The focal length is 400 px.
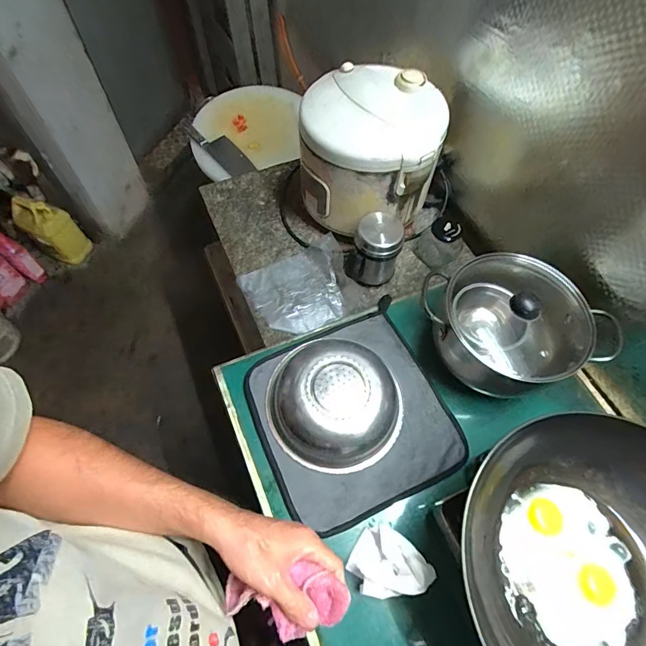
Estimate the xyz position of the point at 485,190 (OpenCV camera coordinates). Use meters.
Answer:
(0.346, -0.281, 0.853)

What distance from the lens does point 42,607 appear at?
20.5cm

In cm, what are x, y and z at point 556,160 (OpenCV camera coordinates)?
(37.9, -26.4, 65.0)

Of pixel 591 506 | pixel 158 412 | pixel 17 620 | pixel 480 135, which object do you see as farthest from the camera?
pixel 158 412

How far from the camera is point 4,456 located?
33.2 centimetres

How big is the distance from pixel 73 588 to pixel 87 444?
0.613 feet

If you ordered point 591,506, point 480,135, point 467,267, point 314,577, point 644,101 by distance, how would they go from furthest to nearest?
point 480,135, point 467,267, point 591,506, point 644,101, point 314,577

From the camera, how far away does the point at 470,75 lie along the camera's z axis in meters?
0.75

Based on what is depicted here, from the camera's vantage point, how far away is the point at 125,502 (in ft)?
1.26

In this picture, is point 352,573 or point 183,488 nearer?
point 183,488

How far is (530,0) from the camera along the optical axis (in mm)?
574

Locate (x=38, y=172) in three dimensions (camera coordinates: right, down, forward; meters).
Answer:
(-1.045, -0.554, 1.472)

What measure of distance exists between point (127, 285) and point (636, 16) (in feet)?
6.04

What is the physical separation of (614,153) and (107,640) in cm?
74.5

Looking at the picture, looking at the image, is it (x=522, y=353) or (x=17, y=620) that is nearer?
(x=17, y=620)

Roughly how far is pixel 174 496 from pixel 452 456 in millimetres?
415

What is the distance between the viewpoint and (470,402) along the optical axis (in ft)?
2.48

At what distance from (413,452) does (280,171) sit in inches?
27.05

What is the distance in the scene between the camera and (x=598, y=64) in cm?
51.6

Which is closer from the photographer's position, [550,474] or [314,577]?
[314,577]

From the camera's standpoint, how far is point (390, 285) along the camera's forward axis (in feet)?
2.63

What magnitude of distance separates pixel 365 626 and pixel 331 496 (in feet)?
0.53

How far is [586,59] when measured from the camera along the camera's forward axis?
524mm
